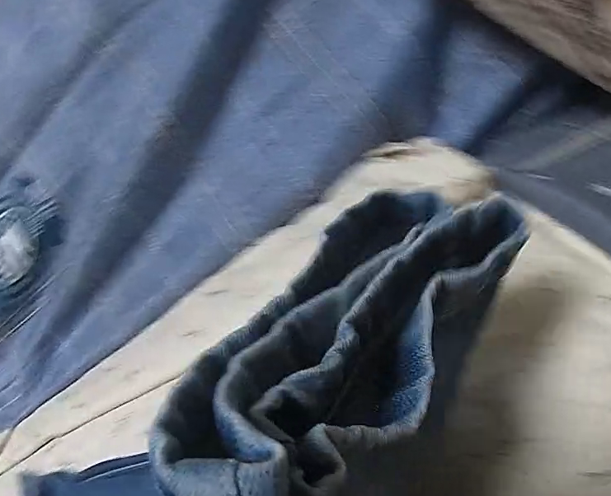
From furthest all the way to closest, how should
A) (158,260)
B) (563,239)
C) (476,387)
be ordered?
1. (158,260)
2. (563,239)
3. (476,387)

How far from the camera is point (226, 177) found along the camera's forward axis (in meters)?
0.46

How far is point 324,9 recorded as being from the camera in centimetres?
44.3

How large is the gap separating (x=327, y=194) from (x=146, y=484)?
0.27 m

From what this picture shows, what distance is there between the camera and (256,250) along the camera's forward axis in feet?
1.43

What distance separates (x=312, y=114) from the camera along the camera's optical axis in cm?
44.4

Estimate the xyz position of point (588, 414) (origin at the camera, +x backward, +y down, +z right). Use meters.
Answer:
(-0.177, 0.062, 0.118)

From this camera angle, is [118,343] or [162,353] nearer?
[162,353]

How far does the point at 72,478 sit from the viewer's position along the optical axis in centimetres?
31.3

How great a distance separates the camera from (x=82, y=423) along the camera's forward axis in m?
0.41

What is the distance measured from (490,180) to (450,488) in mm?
216

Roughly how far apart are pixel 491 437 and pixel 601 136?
0.26m

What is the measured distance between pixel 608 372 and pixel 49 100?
0.54 metres

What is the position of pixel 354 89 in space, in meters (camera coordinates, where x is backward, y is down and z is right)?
(-0.436, -0.143, 0.045)

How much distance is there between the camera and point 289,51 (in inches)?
17.72

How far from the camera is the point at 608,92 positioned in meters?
0.38

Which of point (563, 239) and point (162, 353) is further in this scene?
point (162, 353)
